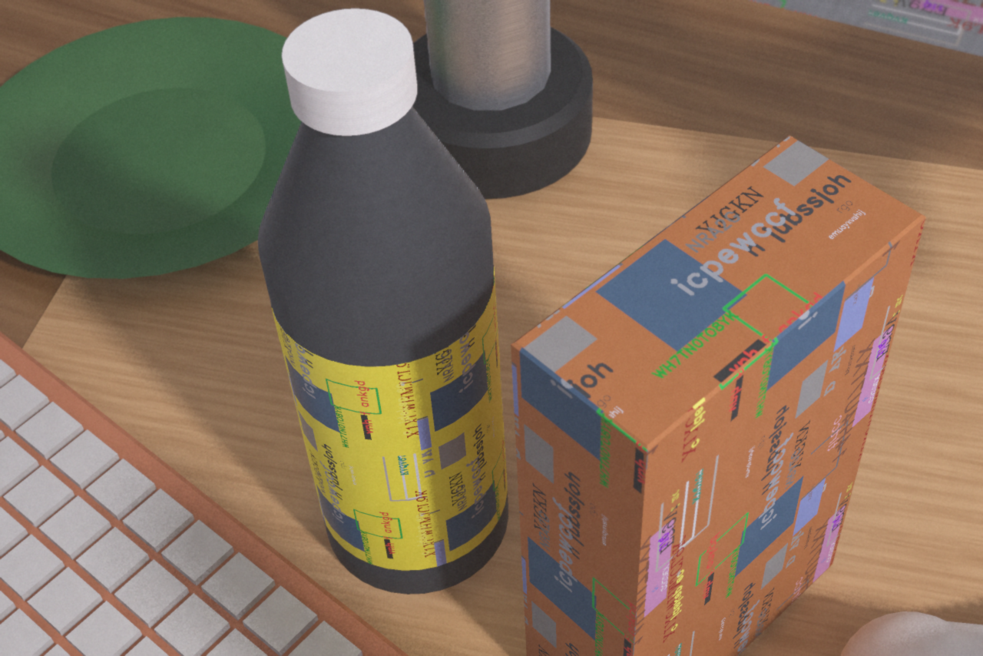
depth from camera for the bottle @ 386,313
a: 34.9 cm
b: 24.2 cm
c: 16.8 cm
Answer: a: 34.9 cm
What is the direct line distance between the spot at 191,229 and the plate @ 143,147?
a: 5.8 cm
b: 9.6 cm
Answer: a: 5.8 cm
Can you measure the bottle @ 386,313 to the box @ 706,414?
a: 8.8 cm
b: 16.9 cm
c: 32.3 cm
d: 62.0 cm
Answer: a: 8.8 cm
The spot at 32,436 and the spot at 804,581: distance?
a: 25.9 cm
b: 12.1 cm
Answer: a: 25.9 cm
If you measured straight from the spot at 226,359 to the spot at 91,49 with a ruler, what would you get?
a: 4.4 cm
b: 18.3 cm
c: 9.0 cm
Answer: b: 18.3 cm
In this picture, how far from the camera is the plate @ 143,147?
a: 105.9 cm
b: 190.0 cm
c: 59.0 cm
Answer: c: 59.0 cm
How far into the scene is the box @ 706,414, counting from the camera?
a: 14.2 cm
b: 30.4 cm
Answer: b: 30.4 cm
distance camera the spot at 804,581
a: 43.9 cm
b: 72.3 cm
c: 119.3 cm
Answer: a: 43.9 cm
